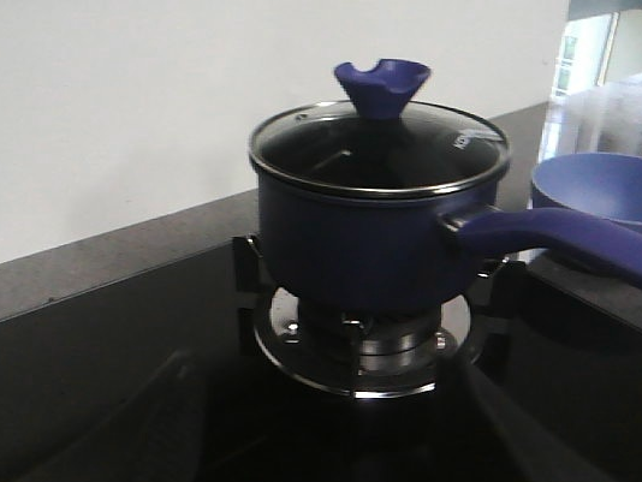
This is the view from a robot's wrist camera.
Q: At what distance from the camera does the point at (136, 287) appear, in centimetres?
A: about 50.0 cm
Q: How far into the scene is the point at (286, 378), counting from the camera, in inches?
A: about 16.0 in
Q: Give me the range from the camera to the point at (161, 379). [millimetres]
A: about 98 mm
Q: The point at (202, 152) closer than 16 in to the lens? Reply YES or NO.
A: NO
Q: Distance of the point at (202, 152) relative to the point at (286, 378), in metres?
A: about 0.291 m
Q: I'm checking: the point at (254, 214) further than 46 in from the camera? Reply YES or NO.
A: NO
